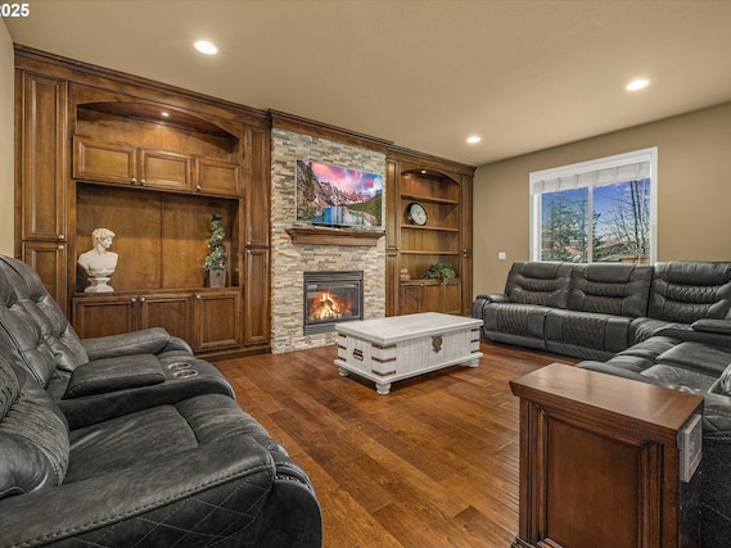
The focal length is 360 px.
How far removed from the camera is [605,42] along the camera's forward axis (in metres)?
2.70

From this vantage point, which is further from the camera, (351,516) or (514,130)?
(514,130)

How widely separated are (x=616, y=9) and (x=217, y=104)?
356cm

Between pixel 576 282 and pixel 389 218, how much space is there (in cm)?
264

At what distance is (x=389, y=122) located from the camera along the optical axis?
445cm

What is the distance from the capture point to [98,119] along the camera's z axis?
3661mm

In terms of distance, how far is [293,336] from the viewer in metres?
4.36

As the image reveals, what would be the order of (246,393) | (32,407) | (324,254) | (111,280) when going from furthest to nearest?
1. (324,254)
2. (111,280)
3. (246,393)
4. (32,407)

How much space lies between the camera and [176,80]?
11.4 feet

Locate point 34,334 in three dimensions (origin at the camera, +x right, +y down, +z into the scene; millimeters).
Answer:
(-1359, 248, 1562)

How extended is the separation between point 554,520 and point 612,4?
2.97 metres

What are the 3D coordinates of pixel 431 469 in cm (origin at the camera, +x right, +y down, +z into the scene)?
(34, 100, 185)

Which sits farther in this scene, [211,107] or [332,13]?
[211,107]

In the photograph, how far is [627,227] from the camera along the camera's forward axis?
186 inches

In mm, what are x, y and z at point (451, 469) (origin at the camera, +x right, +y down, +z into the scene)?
(444, 999, 1844)

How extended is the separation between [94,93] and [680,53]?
4.95m

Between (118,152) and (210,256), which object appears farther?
(210,256)

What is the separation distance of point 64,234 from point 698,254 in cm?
643

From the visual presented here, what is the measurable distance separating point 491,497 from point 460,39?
299cm

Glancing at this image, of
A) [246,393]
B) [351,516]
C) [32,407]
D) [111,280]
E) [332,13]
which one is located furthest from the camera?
[111,280]

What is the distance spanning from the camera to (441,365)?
326 centimetres

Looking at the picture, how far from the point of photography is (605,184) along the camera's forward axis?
481 cm

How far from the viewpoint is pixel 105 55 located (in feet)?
10.1
